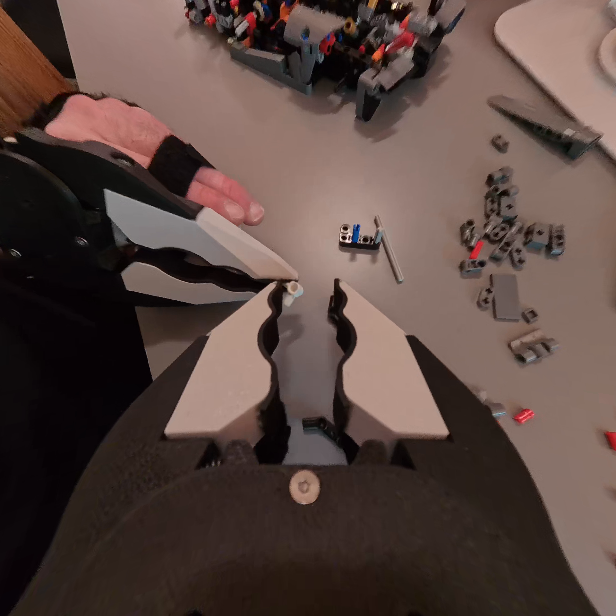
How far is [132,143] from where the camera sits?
14.4 cm

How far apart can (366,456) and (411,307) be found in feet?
0.48

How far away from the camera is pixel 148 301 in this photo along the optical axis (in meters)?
0.17

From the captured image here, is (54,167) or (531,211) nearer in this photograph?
(54,167)

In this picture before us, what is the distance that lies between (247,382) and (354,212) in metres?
0.18

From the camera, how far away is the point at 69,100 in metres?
0.14

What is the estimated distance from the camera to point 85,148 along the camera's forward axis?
4.35 inches

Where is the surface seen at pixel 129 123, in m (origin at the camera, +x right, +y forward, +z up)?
(-0.101, 0.146, 0.104)

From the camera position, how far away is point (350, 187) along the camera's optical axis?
21.6 centimetres

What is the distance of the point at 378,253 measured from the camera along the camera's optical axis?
199 millimetres

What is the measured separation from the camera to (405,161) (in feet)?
0.71

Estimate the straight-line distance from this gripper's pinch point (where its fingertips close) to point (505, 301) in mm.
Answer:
138

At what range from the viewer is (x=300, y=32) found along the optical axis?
20.6 cm

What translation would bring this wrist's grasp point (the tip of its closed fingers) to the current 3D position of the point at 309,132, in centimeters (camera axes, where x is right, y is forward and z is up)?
(0.1, 8.2, 14.4)

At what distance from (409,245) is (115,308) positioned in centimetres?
24.6

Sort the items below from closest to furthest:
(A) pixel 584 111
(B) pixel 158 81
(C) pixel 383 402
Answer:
(C) pixel 383 402
(A) pixel 584 111
(B) pixel 158 81

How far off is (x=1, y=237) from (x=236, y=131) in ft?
0.63

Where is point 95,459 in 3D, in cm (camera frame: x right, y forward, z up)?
(-4.7, 5.7, -3.3)

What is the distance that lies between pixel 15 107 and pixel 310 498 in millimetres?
690

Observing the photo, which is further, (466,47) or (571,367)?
(466,47)

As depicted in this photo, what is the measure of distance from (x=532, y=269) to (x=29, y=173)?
291mm

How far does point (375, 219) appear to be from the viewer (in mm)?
202

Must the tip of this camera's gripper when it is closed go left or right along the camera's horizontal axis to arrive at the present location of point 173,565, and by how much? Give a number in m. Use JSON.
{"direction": "left", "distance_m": 0.021}

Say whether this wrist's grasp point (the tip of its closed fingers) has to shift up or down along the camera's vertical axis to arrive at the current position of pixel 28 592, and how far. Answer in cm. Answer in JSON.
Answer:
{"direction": "down", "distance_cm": 6.0}

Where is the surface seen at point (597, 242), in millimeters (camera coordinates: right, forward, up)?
(208, 186, 47)

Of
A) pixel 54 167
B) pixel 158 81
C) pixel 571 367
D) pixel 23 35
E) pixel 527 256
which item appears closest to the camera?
pixel 54 167

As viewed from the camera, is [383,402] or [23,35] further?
[23,35]
